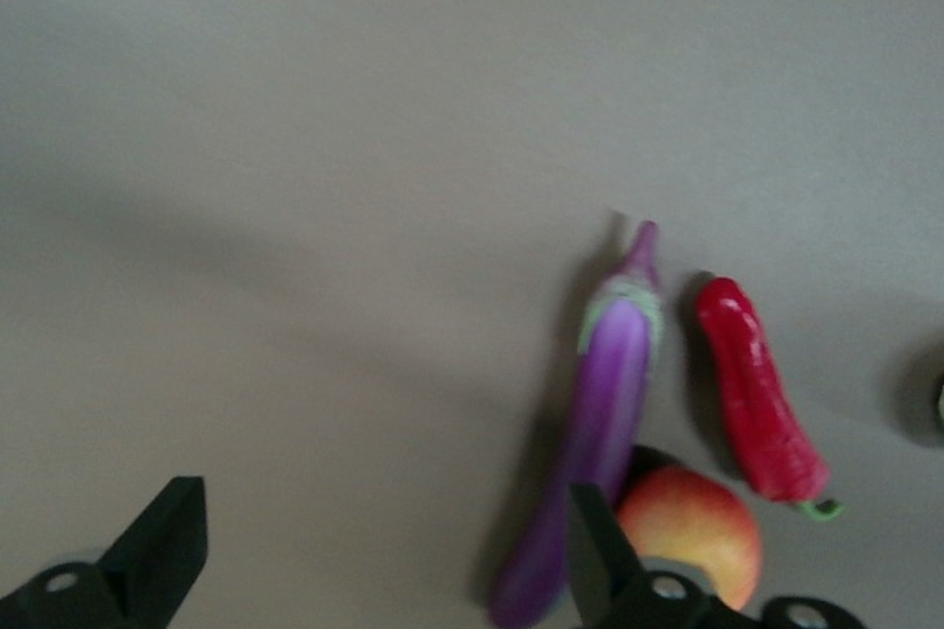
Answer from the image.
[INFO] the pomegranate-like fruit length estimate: 7.5 centimetres.
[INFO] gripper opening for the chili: 3.3 centimetres.
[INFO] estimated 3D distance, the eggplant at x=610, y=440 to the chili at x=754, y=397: 7.7 centimetres.
